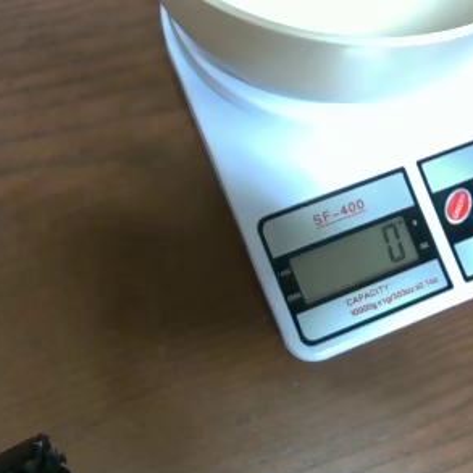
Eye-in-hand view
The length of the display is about 5.1 centimeters.
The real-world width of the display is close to 2.1 centimeters.
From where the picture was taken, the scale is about 22.1 centimeters away.
